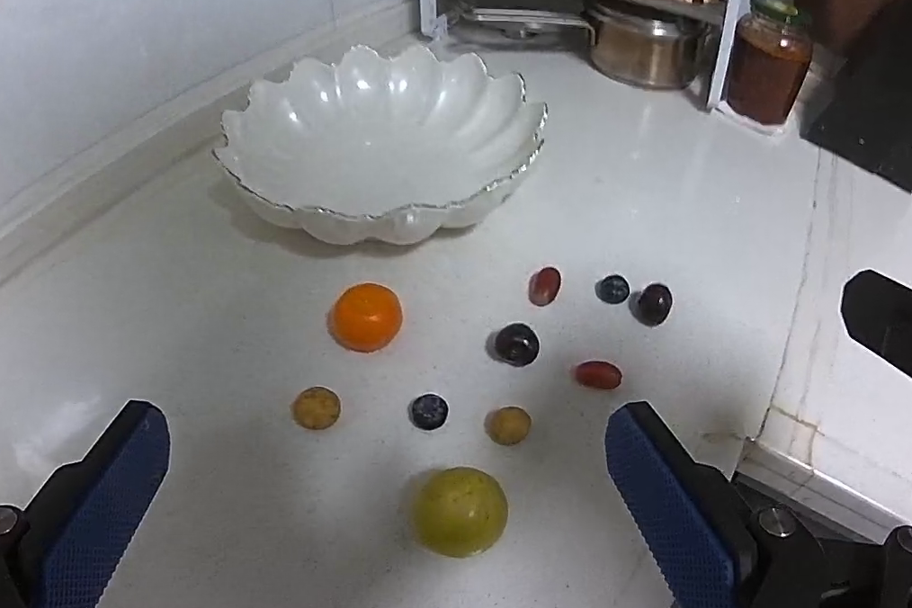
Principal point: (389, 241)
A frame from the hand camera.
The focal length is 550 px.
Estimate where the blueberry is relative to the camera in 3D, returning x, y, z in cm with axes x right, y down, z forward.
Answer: (2.4, 9.5, 31.3)
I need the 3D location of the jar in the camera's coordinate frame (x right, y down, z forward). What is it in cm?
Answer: (42.9, -21.4, 48.6)
